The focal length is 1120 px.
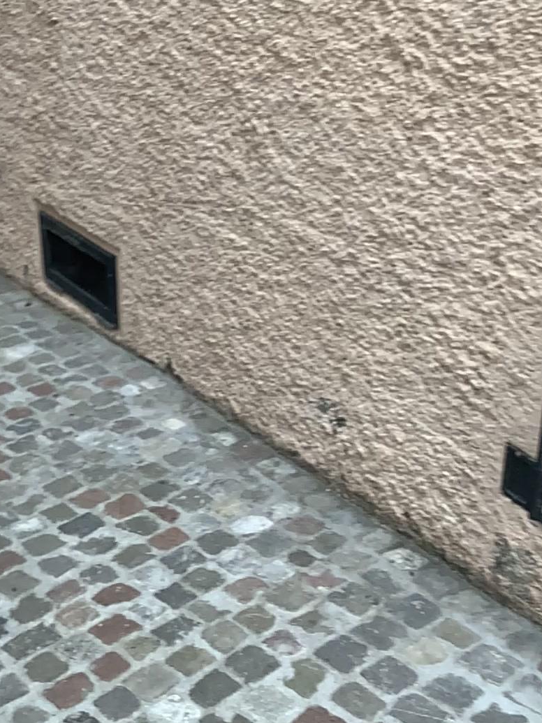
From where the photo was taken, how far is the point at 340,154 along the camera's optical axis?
265 centimetres

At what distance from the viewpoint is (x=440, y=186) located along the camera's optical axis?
2390mm

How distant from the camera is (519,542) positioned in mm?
2454

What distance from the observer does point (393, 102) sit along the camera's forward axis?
8.05 ft

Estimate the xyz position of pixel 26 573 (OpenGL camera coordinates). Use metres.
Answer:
(-0.58, -0.50, -2.65)

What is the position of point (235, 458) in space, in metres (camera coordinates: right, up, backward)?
(-0.10, -0.27, -3.20)

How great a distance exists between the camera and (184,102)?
10.3 ft

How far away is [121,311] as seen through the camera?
146 inches

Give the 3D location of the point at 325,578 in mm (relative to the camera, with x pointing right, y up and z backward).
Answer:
(126, -505, -2635)

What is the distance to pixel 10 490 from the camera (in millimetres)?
3028

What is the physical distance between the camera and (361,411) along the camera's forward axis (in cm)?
285

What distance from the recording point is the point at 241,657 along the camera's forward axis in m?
2.36
